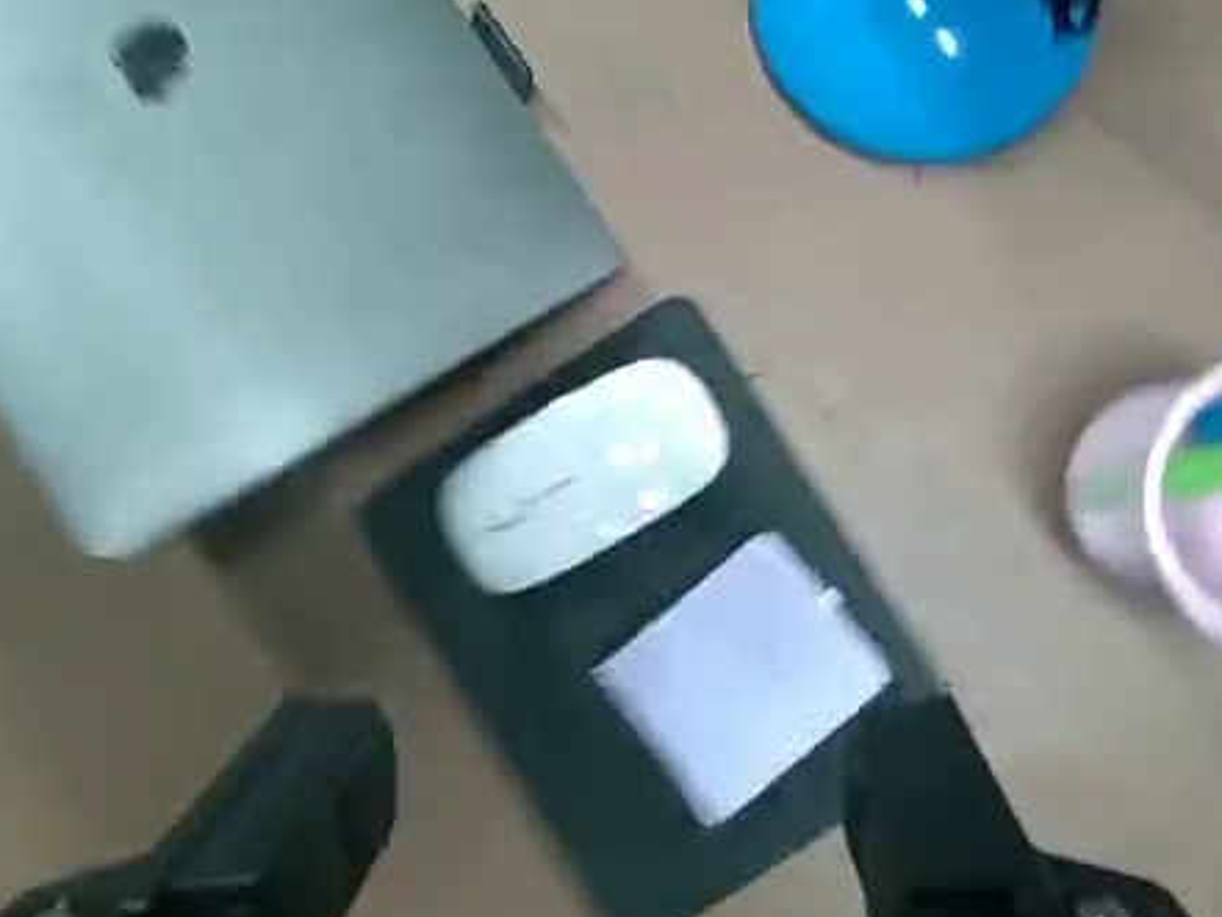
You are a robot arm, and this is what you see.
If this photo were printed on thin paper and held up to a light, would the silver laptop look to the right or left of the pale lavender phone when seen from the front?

left

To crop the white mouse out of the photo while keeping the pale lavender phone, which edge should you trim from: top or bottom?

top

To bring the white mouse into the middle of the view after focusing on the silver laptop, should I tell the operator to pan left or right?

right

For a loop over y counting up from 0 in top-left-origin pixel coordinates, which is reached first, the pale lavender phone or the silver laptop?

the silver laptop

